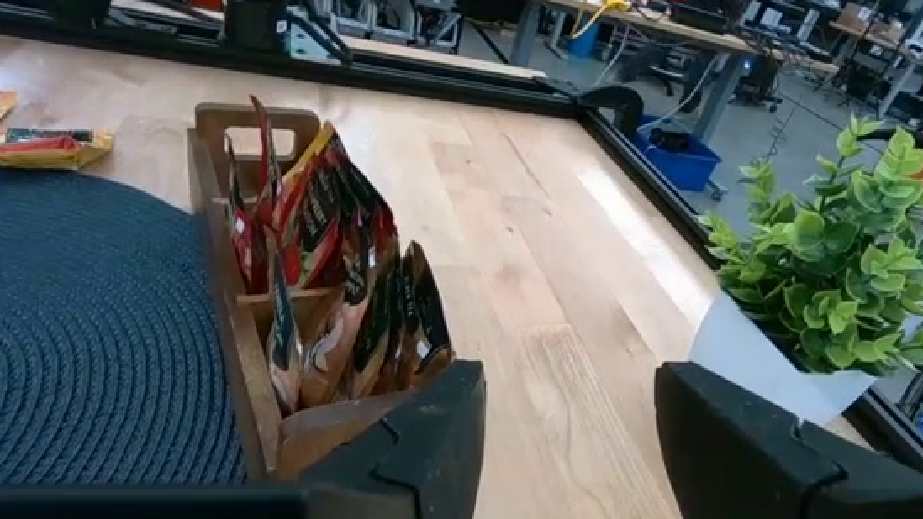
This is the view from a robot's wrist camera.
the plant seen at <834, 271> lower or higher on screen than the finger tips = higher
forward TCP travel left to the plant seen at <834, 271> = 12cm
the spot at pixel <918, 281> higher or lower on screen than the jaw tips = higher
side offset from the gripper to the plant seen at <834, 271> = right: 13cm
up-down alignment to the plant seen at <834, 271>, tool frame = down: 2cm
